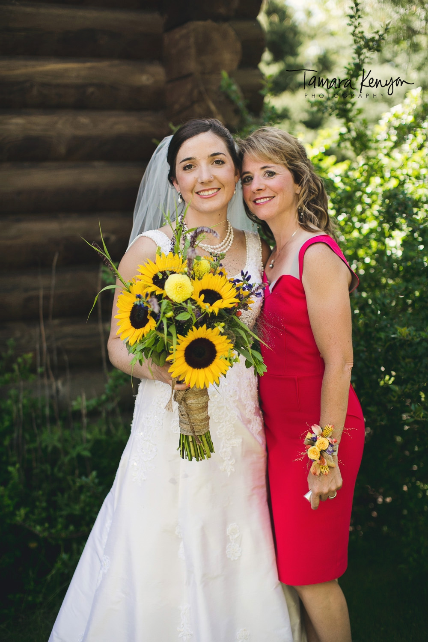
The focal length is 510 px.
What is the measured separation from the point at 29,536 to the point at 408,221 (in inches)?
123

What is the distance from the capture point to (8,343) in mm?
3729

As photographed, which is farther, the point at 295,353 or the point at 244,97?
the point at 244,97

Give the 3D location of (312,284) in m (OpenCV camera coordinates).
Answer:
(0.42, -0.16, 2.18)

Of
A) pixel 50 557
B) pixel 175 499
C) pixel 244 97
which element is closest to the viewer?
pixel 175 499

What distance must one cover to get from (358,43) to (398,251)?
4.49ft

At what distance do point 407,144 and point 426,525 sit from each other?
2563 mm

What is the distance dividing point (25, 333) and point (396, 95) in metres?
13.3

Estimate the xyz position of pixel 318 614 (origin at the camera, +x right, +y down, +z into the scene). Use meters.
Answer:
(0.46, 1.30, 2.25)

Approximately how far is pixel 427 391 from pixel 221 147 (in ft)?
5.57

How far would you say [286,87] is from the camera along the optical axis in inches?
569

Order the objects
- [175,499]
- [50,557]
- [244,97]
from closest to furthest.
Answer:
[175,499] → [50,557] → [244,97]

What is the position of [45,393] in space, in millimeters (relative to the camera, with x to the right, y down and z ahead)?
(-1295, 560, 3895)

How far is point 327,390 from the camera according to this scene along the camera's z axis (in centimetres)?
215

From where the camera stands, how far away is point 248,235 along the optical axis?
279cm

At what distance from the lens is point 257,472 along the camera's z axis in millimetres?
2398

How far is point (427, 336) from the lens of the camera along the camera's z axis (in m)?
2.71

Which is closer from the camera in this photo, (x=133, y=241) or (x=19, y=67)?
(x=133, y=241)

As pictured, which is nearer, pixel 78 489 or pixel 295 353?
pixel 295 353

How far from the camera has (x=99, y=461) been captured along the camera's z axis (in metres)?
3.67

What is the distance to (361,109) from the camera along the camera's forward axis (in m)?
3.45

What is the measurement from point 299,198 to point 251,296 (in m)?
0.81

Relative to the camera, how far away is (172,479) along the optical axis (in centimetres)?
229
